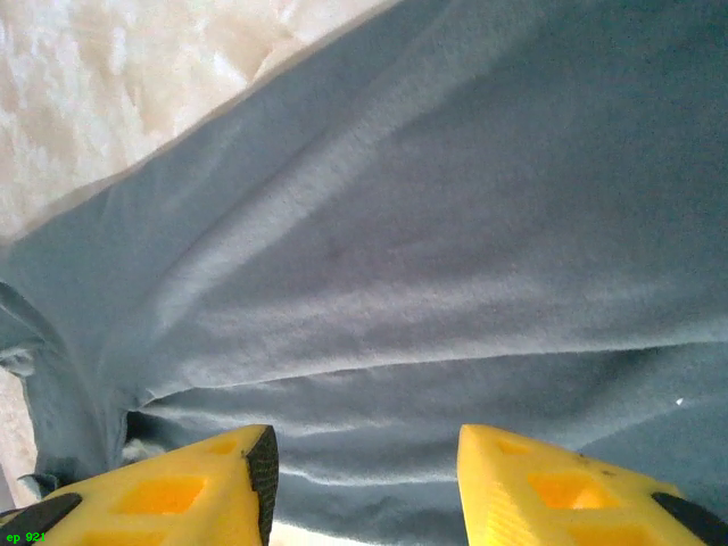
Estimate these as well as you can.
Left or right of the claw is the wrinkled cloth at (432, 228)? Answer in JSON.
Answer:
{"answer": "right"}
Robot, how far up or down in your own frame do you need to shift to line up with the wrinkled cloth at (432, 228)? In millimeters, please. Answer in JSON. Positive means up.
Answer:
{"up_mm": 15}
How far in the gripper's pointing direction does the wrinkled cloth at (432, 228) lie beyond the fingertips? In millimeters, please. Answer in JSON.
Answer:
{"answer_mm": 93}
